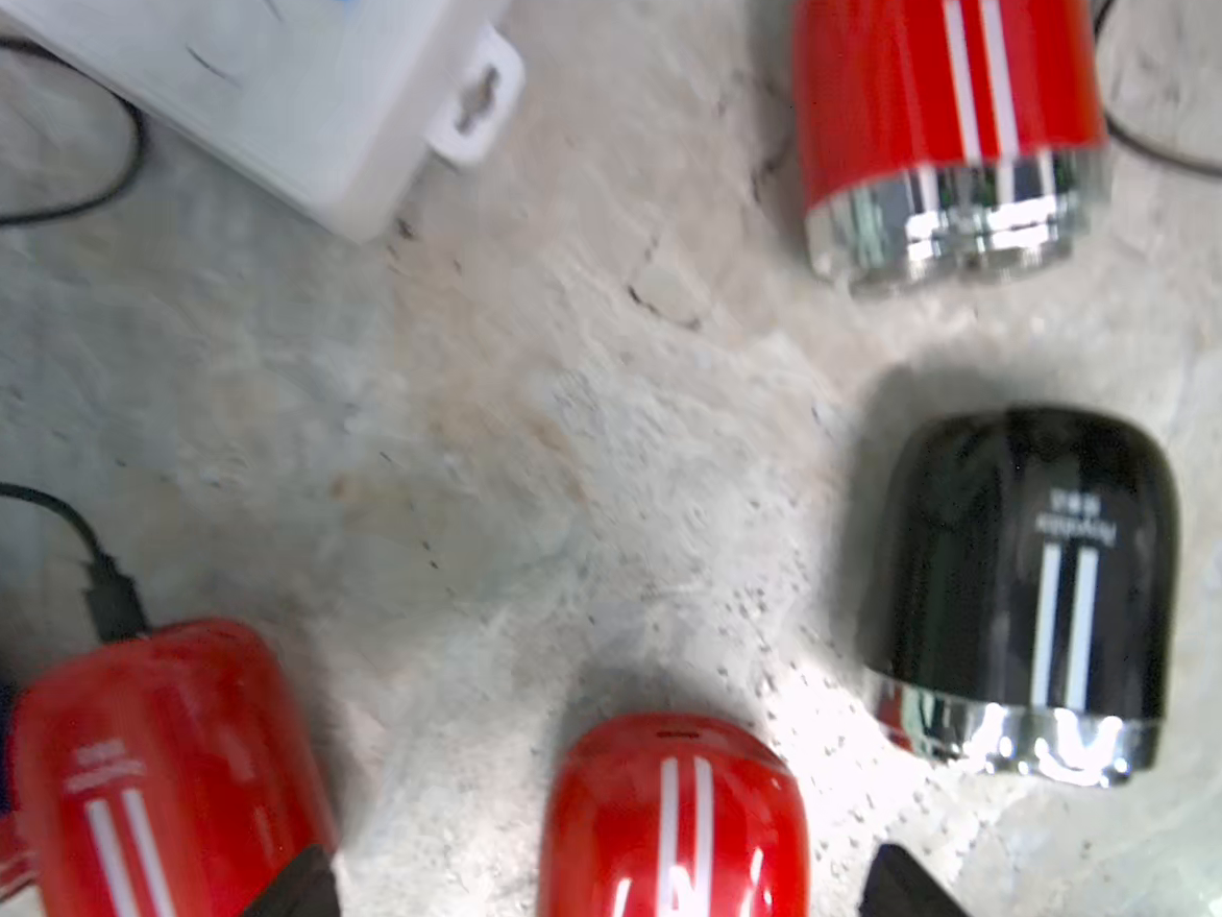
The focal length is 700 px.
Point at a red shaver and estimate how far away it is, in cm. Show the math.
Position in the image: (677, 866)
Edges: (539, 897), (808, 905)
Apparent span = √((808 − 539)² + (905 − 897)²) = 269 px
Real span ≈ 5.3 cm
Distance from the camera = focal length × real span / apparent span = 700 × 5.3 / 269 = 13.8 cm
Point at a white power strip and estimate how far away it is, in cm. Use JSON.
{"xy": [322, 88], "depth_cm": 13.2}
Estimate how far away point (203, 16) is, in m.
0.132
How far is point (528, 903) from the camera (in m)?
0.166
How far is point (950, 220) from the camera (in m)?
0.130
